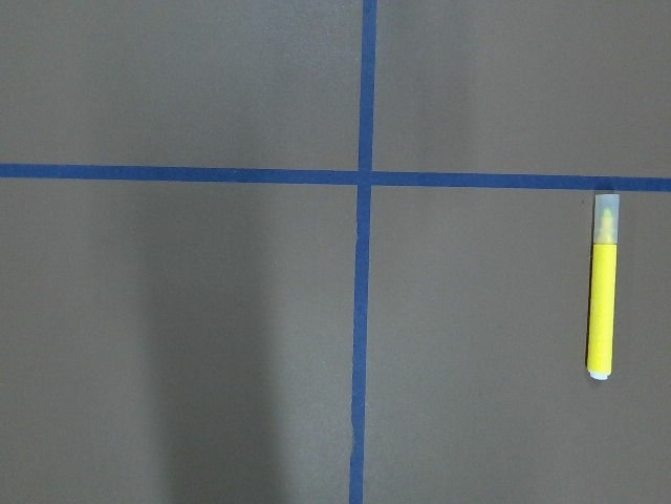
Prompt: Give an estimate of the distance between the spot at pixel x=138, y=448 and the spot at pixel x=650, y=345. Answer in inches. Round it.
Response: 15 in

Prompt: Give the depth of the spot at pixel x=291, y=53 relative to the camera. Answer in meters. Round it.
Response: 0.35 m

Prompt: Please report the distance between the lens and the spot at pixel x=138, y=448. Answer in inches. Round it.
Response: 14 in

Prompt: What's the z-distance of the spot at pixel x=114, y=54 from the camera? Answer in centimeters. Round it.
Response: 35 cm

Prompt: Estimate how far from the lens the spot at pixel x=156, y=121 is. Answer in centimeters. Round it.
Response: 35 cm

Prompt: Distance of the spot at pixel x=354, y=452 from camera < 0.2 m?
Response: no

